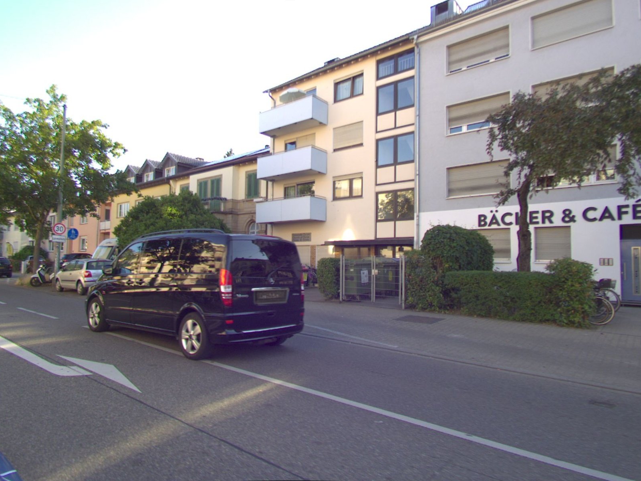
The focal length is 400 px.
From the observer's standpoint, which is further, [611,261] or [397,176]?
[397,176]

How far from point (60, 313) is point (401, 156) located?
62.0 feet

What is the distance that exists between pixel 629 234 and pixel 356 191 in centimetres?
1164

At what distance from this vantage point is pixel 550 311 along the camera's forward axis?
31.7 feet

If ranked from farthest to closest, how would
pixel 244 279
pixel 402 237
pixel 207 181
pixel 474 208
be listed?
pixel 207 181
pixel 402 237
pixel 474 208
pixel 244 279

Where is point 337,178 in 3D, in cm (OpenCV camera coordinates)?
(91, -339, 2256)

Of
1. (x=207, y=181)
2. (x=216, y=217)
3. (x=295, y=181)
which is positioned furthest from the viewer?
(x=207, y=181)

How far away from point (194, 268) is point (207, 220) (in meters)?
16.5

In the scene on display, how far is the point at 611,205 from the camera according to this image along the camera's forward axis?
15038 mm

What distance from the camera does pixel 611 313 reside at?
10.1 meters

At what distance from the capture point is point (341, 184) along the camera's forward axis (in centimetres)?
2452

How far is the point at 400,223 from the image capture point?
66.1 ft

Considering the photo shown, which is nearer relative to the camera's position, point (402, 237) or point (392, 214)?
point (402, 237)

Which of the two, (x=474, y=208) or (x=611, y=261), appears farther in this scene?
(x=474, y=208)

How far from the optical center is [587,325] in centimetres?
933

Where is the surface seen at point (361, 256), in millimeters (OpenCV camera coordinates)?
(1300, 493, 12760)

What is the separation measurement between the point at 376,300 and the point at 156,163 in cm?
3123

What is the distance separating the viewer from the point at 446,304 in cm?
1157

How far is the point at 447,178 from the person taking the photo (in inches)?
740

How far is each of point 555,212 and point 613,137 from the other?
28.5 feet

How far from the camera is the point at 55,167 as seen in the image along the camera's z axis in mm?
20415

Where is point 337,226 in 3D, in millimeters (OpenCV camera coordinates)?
(921, -773, 22270)

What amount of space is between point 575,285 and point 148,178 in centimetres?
3573
